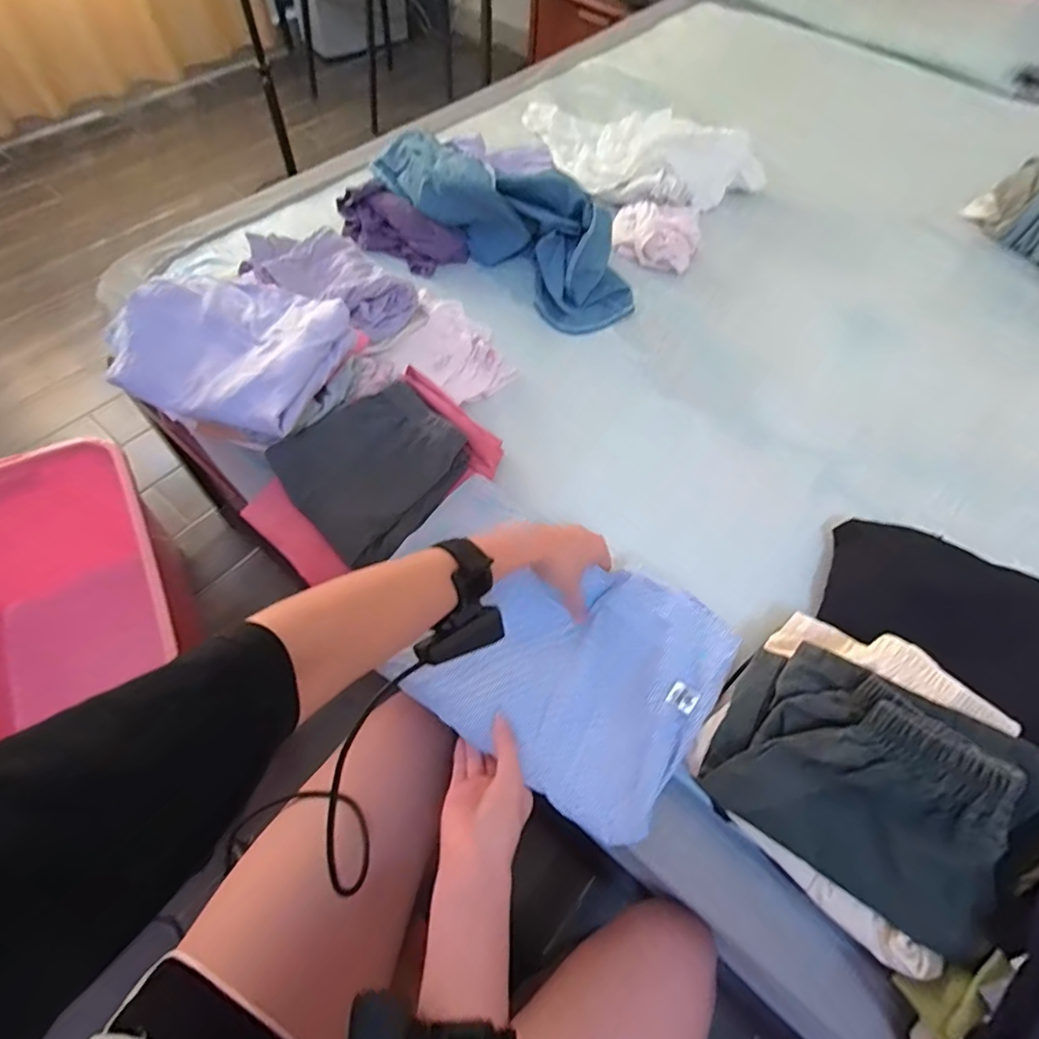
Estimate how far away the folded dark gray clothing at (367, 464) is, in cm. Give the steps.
Opposite edges: (309, 521), (437, 411)
Physical size ≈ 17.7 cm
Size in pixels = √((437 − 309)² + (521 − 411)²) = 169 px
Focal length ≈ 570 px
Depth = focal length × physical size / size in pixels = 570 × 17.7 / 169 = 59.7 cm
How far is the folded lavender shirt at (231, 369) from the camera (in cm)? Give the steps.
Opposite edges: (110, 327), (331, 375)
Physical size ≈ 23.8 cm
Size in pixels = √((331 − 110)² + (375 − 327)²) = 226 px
Depth = focal length × physical size / size in pixels = 570 × 23.8 / 226 = 60.0 cm
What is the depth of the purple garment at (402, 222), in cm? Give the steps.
Opposite edges: (347, 188), (464, 263)
Physical size ≈ 20.0 cm
Size in pixels = √((464 − 347)² + (263 − 188)²) = 139 px
Depth = focal length × physical size / size in pixels = 570 × 20.0 / 139 = 82.0 cm
